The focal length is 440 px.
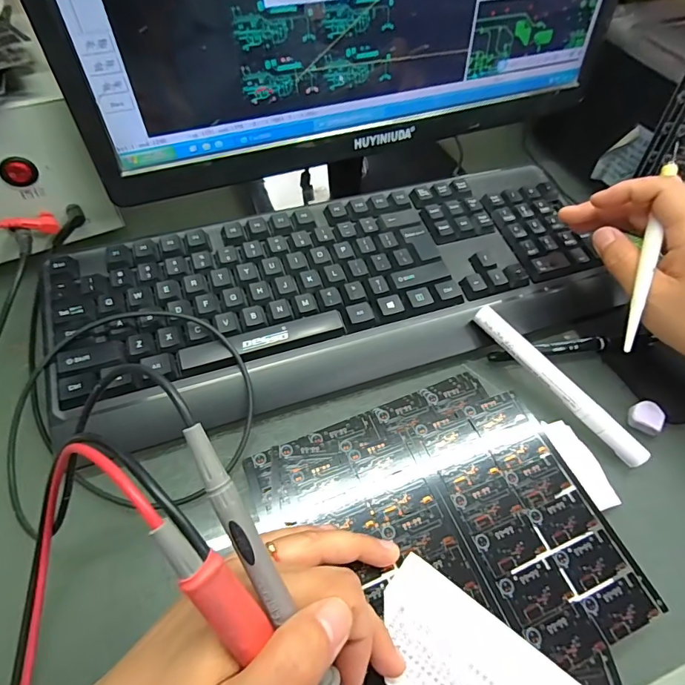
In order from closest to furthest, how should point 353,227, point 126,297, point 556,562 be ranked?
point 556,562
point 126,297
point 353,227

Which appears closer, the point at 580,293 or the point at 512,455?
the point at 512,455

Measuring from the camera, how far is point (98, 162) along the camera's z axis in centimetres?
30.1

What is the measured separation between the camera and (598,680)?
217 millimetres

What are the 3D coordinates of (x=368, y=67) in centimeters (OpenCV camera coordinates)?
(2.0, -20.6, 33.0)

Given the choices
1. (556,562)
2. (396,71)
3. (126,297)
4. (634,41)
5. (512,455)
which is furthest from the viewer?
(396,71)

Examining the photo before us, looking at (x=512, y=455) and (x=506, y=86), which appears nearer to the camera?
(x=512, y=455)

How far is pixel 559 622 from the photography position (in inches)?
8.99

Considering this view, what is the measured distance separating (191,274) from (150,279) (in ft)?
0.09

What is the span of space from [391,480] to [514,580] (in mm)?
83

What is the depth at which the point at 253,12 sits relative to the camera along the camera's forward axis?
280 millimetres

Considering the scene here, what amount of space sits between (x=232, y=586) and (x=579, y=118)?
505mm

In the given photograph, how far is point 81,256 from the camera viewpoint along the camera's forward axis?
1.064 ft

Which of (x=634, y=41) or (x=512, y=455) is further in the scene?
(x=634, y=41)

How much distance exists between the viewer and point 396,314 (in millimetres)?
322

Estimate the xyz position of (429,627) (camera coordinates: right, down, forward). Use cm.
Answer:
(4.3, 14.2, 21.9)

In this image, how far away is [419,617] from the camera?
22.1 cm

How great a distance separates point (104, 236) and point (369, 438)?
0.29 m

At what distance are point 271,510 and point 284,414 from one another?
0.224 feet

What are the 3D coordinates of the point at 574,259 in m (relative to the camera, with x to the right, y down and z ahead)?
(0.190, -0.067, 0.359)

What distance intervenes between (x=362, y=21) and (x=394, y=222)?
139 millimetres

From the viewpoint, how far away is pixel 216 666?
149 mm

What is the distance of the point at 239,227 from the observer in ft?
1.13
